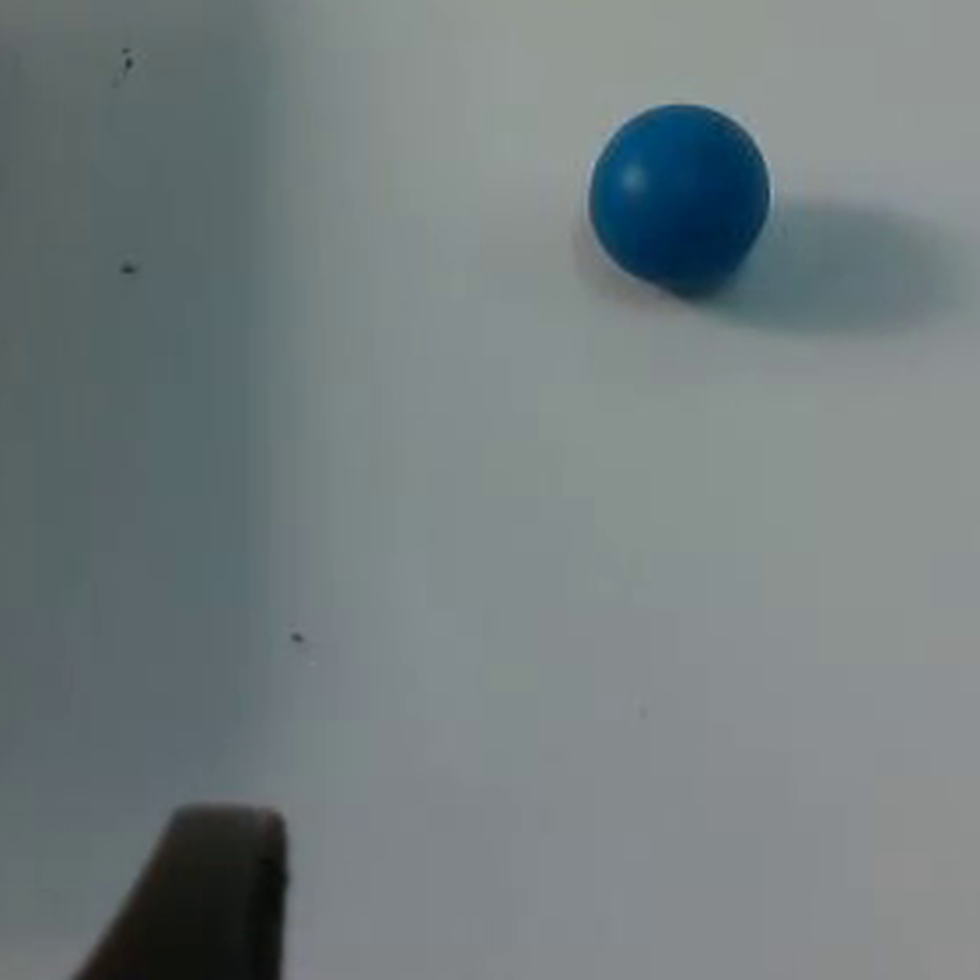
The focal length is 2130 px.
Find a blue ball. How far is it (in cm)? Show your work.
Location: (677, 187)
Edge pixels: (638, 277), (719, 115)
Size in the image = sqrt((719 - 638)^2 + (277 - 115)^2) = 181 px
Physical size: about 4.3 cm
Distance from the camera = focal length * physical size / size in the image = 2130 * 4.3 / 181 = 50.6 cm
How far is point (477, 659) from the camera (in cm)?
45.8
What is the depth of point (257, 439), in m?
0.501
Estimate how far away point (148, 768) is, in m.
0.445
